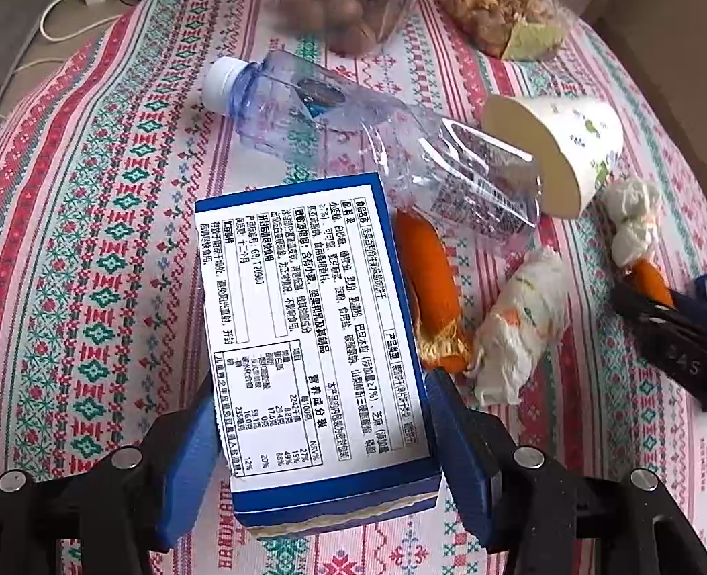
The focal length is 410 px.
- I wonder if point <297, 389> is further away from the camera than point <589, 99>. Return a boolean.
- false
- In this picture, how far from the camera is point <302, 355>?
- 10.8 cm
- From where this photo was taken, how far away is point <572, 293>?
- 22.2 cm
- Which one is closer to the lens, point <505, 195> or point <264, 462>, in this image?
- point <264, 462>
- Where along the depth axis is point <411, 473>, counting from the camera?
- 10.2 cm
